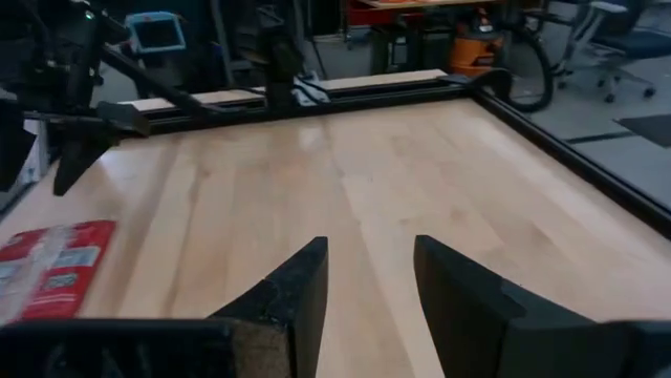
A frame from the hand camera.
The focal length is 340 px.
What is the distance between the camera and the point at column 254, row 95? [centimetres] About 64.7 cm.
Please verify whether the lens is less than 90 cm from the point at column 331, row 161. Yes.
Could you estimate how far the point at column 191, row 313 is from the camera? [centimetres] About 28.8 cm.
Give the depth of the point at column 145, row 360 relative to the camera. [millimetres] About 36 mm.
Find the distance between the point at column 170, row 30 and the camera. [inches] About 82.2 in.
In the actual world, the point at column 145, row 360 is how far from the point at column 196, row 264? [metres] About 0.322 m.
